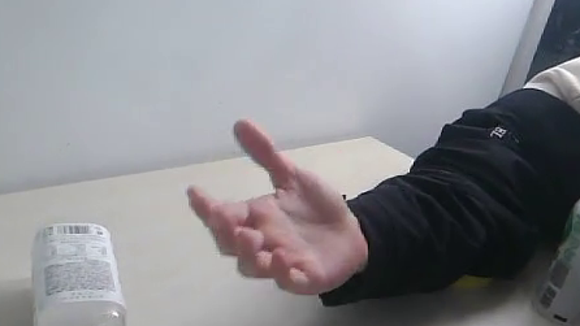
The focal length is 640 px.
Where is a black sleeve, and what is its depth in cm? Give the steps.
Position in the image: (494, 190)
Opposite edges: (431, 148), (516, 273)
Apparent size = √((516 − 431)² + (273 − 148)²) = 151 px
Actual size ≈ 17.4 cm
Depth = focal length × actual size / apparent size = 640 × 17.4 / 151 = 73.7 cm
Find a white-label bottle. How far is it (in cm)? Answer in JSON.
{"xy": [78, 298], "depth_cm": 46.2}
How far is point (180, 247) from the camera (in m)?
0.668
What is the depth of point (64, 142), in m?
0.718
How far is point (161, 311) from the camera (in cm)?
56.9
